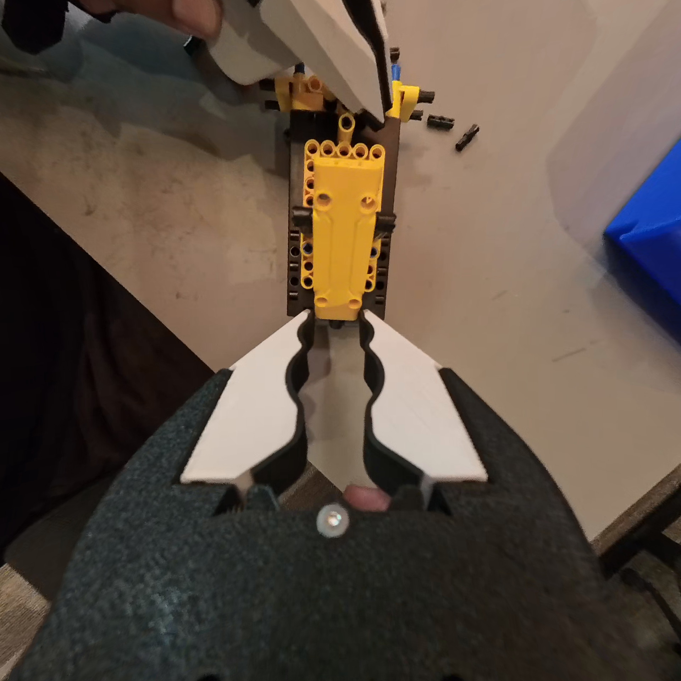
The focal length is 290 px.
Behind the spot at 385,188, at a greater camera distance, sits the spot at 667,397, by 0.064 m.
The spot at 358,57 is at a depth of 0.111 m.
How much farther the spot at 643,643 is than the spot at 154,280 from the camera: 0.962 m.
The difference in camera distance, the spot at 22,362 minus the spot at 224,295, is 0.051 m.
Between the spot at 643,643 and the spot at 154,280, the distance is 2.057 m.
